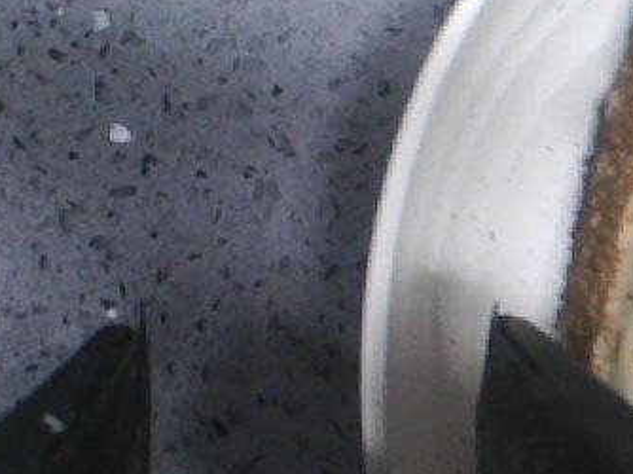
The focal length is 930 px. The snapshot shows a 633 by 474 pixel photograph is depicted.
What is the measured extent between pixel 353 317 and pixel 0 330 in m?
0.052

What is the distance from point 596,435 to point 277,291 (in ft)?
0.211

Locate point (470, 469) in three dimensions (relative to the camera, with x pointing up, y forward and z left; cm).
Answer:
(-3.5, 14.6, -2.4)

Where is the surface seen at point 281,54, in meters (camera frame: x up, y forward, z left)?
(0.029, 0.146, 0.006)

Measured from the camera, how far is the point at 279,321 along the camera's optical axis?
0.470ft

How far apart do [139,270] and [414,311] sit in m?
0.041

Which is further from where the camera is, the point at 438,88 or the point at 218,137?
the point at 218,137

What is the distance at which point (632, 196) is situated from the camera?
0.141 metres

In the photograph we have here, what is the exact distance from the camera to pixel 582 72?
0.509 ft

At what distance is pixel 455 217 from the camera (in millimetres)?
146

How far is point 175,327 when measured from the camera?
139mm

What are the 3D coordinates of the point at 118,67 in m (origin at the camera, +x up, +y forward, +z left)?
(0.026, 0.139, 0.030)

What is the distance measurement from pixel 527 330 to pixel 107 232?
0.062m

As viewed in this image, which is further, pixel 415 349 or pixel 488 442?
pixel 415 349

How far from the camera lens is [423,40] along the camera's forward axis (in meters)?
0.153

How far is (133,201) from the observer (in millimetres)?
138

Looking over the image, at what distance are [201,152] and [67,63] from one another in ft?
0.078

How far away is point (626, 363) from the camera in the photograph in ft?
0.442

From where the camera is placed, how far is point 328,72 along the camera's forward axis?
0.485 feet
